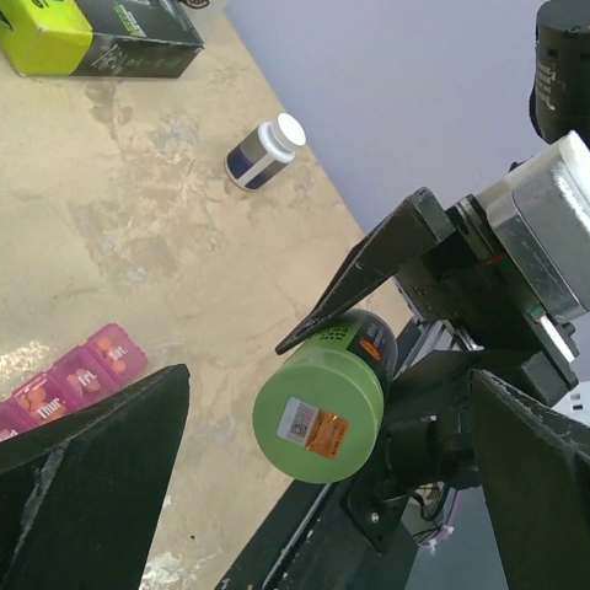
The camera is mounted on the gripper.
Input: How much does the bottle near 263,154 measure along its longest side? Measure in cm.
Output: Approx. 9.6 cm
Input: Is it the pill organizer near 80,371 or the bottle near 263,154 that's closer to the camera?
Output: The pill organizer
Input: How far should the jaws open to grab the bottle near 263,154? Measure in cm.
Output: Approx. 5.0 cm
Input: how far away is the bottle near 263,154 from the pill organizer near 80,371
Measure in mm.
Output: Approx. 291 mm
